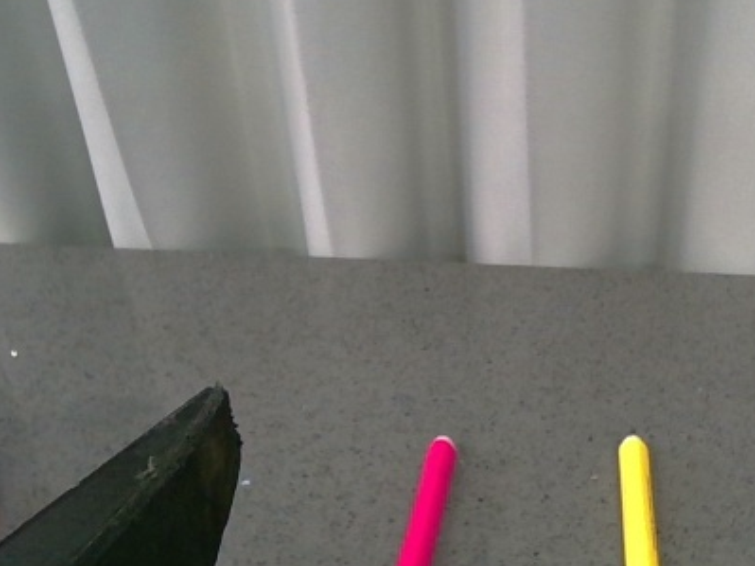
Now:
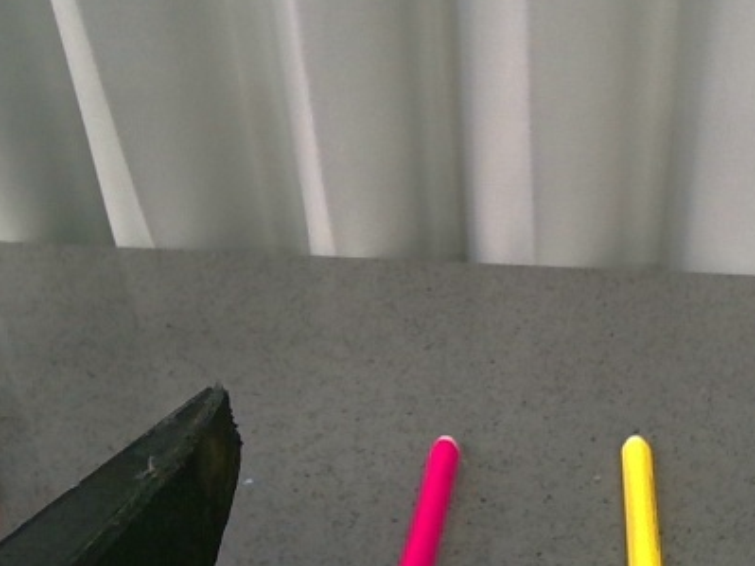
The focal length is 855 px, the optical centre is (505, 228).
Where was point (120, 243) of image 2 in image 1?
[117, 244]
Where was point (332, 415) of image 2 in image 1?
[329, 416]
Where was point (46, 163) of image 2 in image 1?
[43, 165]
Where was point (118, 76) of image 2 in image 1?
[115, 78]
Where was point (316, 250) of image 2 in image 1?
[314, 251]
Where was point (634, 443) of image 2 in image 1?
[631, 443]
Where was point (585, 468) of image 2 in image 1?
[582, 468]
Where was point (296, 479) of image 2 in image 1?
[293, 480]
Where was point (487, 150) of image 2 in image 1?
[484, 151]
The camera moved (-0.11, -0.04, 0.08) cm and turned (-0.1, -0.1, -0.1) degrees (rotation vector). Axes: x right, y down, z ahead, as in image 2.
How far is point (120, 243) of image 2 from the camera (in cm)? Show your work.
Match in image 1: (117, 244)
Lens distortion: small
With the camera's turn undone = (117, 244) rotated by (0.1, 0.1, 0.1) degrees = (119, 242)
Disparity in x = 119 - 120 = -1 px, too small to triangulate
Depth ≈ 68.6 cm
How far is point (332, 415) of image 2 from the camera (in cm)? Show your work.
Match in image 1: (329, 416)
Lens distortion: small
With the camera's turn undone = (329, 416) rotated by (0.1, 0.1, 0.1) degrees = (330, 414)
Disparity in x = 330 - 332 = -2 px, too small to triangulate
Depth ≈ 50.5 cm
